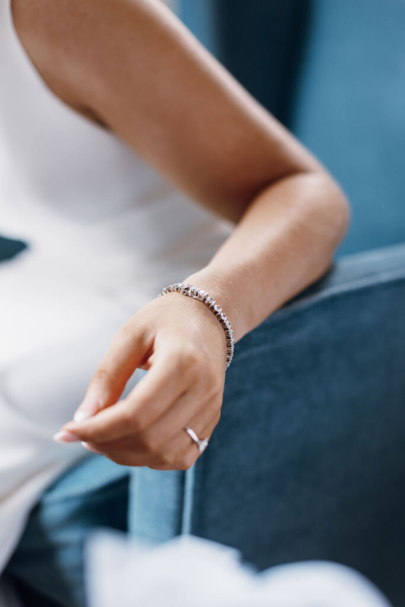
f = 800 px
depth at the silver bracelet at (211, 307) ... 52.1 centimeters.
